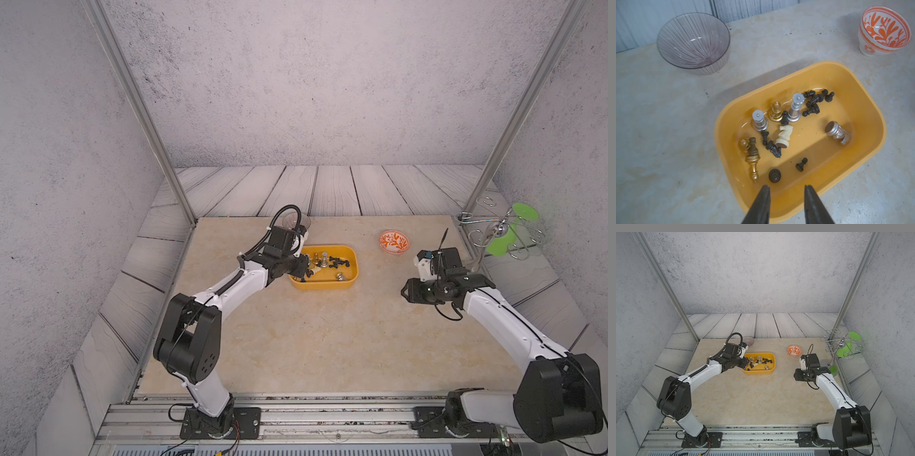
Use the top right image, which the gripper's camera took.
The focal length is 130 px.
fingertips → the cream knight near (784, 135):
0.129 m
